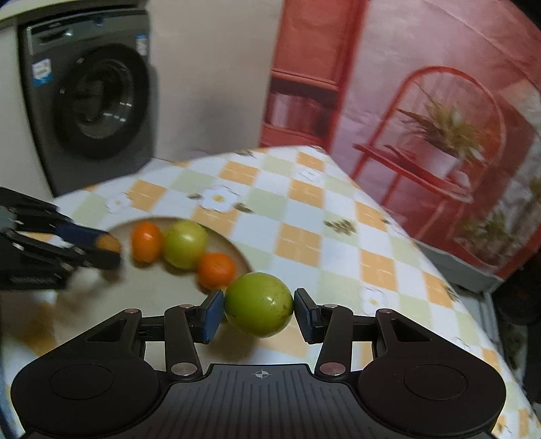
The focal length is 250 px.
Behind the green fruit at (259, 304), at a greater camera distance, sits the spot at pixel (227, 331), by 8.8 cm.
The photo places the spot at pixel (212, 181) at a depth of 36.4 cm.
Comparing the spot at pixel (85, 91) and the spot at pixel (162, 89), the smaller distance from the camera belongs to the spot at pixel (85, 91).
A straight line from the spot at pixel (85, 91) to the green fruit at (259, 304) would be 116.7 cm long.
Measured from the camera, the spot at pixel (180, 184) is 34.9 cm away.
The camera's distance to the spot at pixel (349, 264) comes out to 29.5 cm.
